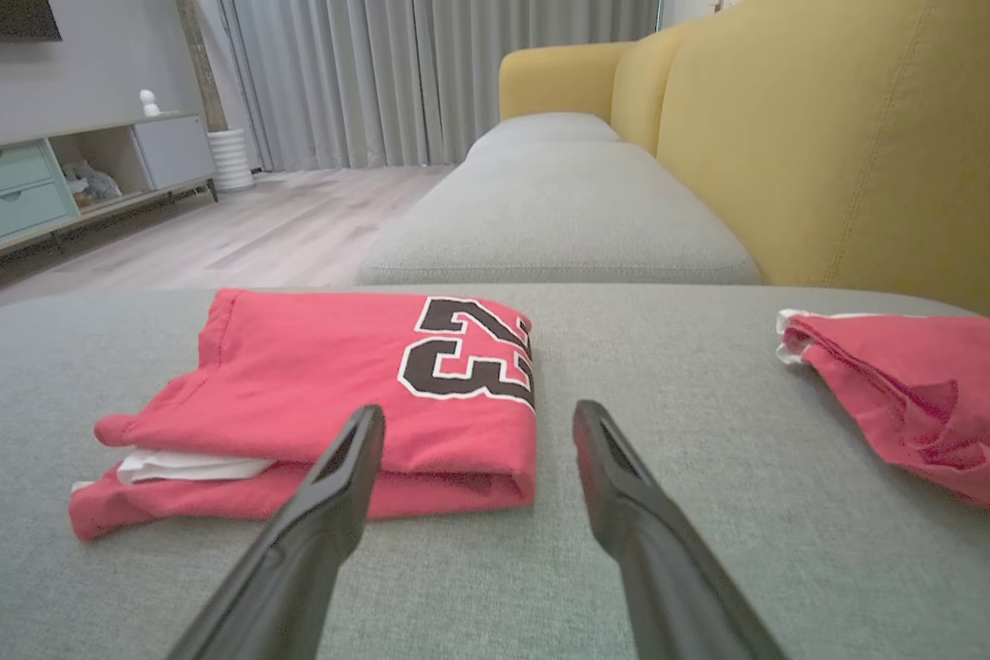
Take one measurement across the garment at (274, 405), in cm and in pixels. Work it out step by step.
Real size ≈ 20.7 cm
Edges: (100, 419), (535, 386)
Apparent size = √((535 - 100)² + (419 - 386)²) = 436 px
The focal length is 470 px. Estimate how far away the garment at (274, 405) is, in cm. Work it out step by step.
Depth = focal length × real size / apparent size = 470 × 20.7 / 436 = 22.3 cm
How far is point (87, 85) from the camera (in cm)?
223.0
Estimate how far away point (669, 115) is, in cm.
125.5
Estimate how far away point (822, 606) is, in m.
0.16
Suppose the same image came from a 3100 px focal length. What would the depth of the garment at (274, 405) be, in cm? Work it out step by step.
Depth = focal length × real size / apparent size = 3100 × 20.7 / 436 = 147.2 cm
